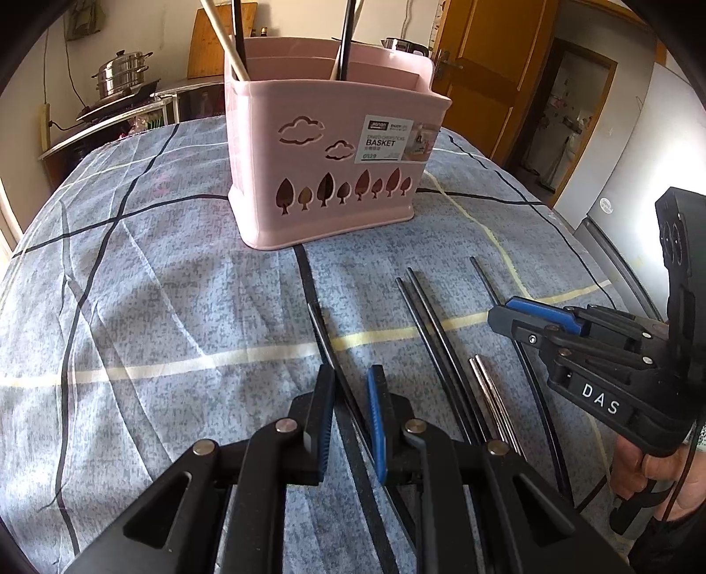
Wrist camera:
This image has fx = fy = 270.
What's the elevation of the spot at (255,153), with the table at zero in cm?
about 6 cm
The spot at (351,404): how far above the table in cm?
about 0 cm
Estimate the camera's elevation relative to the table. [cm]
about 12 cm
